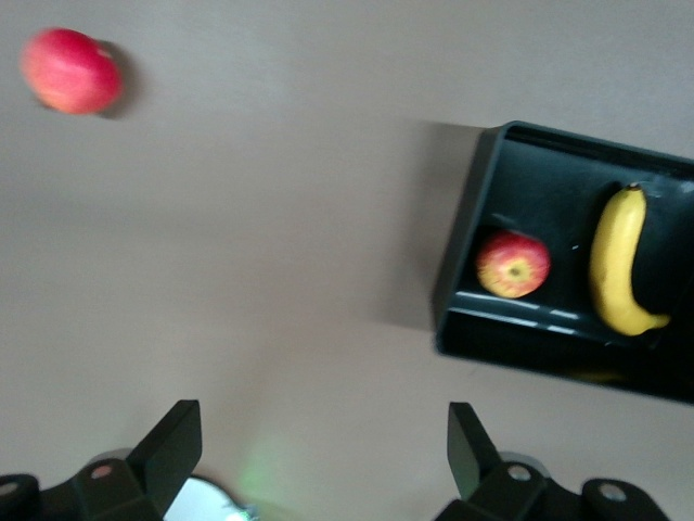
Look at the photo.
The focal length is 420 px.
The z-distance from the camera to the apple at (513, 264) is 445 millimeters.
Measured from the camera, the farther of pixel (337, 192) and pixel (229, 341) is pixel (229, 341).
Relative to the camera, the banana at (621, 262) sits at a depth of 462 millimeters.
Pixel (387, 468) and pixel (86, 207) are 550 millimeters apart.
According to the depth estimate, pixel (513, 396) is 582 millimeters from the camera.
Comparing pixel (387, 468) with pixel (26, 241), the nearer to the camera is pixel (26, 241).
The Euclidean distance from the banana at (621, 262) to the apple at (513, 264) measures 129 millimeters.
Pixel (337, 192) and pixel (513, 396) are 371 millimeters apart.
